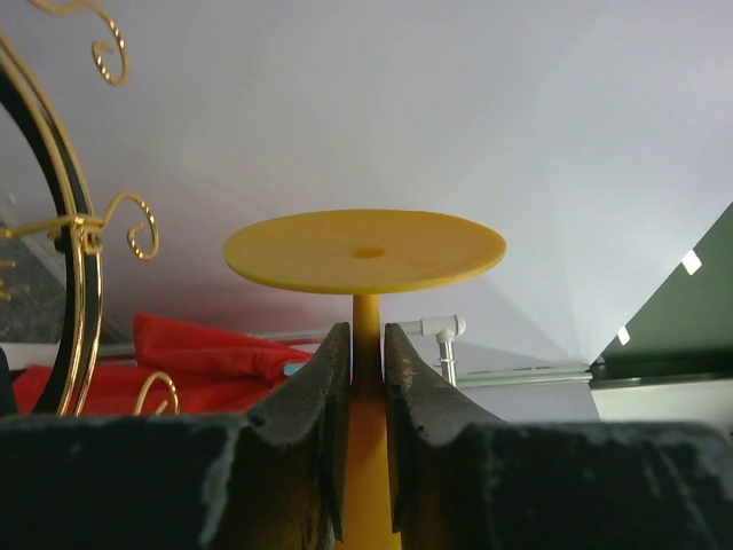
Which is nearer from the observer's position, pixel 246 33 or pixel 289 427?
pixel 289 427

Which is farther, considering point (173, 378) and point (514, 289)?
point (514, 289)

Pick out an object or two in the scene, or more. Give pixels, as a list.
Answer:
- yellow glass (364, 248)

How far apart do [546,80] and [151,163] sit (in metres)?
0.425

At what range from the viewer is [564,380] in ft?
3.333

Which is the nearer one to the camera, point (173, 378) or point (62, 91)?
point (62, 91)

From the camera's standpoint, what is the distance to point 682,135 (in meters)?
0.514

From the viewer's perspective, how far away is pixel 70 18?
372 mm

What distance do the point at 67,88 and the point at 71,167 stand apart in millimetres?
282

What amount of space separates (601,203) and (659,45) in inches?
8.24

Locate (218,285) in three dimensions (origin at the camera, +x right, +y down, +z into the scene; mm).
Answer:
(-228, 17, 655)

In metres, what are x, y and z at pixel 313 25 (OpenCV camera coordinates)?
(-0.054, -0.220, 0.393)

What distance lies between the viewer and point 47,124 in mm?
201

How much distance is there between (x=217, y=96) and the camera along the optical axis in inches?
17.07

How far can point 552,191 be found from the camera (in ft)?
1.863

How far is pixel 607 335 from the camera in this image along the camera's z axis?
901mm

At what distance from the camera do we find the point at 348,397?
11.8 cm

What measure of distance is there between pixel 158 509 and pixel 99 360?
0.696 metres
